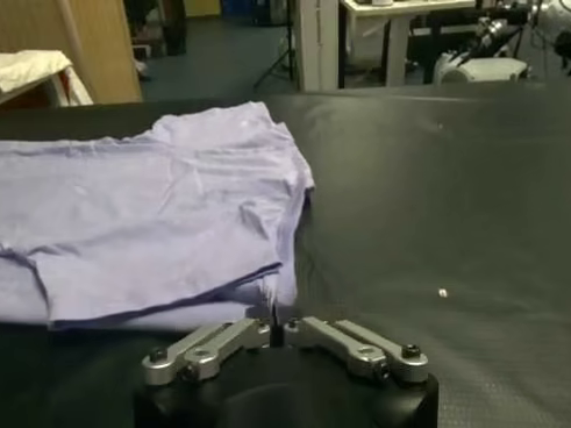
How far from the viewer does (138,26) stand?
5.00m

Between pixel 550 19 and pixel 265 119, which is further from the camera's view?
pixel 550 19

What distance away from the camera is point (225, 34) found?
5.46 meters

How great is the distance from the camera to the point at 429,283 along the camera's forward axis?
0.859 ft

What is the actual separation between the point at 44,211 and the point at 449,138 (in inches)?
16.87

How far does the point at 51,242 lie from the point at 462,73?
8.780 ft

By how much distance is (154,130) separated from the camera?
19.03 inches

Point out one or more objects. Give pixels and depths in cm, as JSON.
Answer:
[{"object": "T-shirt", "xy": [100, 215], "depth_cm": 33.4}]

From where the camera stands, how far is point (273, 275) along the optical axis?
10.36 inches

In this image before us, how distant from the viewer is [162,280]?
0.26 metres

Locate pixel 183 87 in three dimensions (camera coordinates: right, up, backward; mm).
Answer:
(-946, 1160, -3465)

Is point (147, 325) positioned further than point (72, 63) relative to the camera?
No

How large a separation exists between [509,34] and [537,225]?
211.6cm

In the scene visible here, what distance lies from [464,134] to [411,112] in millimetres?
85

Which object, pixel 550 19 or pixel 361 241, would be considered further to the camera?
pixel 550 19

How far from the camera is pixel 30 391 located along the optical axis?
0.20 meters

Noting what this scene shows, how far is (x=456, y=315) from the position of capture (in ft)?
0.78

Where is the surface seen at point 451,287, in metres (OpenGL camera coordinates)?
(0.108, -0.048, -0.258)
